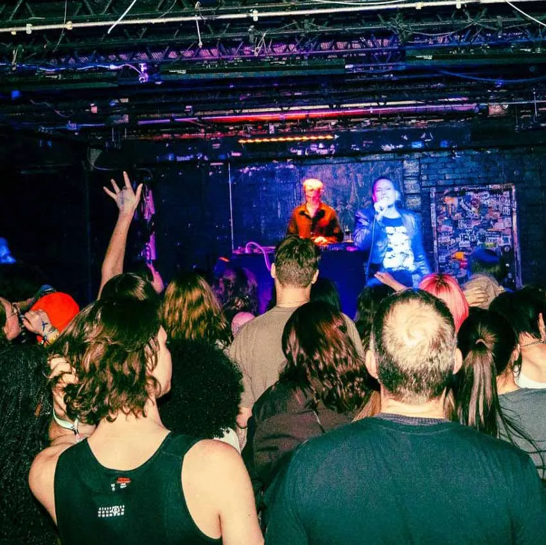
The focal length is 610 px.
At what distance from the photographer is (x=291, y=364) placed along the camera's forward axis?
7.38ft

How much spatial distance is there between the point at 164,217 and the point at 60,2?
5.26 metres

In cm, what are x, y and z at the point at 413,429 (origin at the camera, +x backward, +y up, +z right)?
(-129, -33, 30)

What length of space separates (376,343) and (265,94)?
652cm

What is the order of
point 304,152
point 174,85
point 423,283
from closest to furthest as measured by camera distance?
point 423,283 < point 174,85 < point 304,152

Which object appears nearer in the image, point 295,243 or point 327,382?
point 327,382

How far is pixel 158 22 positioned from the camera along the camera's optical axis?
4.87 meters

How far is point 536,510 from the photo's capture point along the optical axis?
1.24 meters

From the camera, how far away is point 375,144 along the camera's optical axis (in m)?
9.73

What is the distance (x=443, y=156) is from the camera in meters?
9.77

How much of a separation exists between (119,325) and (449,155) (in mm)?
9106

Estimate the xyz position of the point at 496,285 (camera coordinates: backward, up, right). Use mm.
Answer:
(-4742, -99, 1725)

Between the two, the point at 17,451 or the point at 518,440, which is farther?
the point at 518,440

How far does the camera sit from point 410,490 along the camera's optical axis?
125 cm

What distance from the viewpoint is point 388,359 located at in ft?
4.49

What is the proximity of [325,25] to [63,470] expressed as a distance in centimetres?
478

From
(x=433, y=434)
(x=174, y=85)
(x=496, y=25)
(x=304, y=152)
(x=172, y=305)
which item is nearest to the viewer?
(x=433, y=434)

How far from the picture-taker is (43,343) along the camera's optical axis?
2.36 m

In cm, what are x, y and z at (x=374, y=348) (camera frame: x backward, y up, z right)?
(-143, -18, 24)

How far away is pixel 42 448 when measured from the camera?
1834 millimetres

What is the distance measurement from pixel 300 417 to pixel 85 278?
8.01 metres

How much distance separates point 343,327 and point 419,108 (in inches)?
269

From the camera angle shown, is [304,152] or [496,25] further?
[304,152]
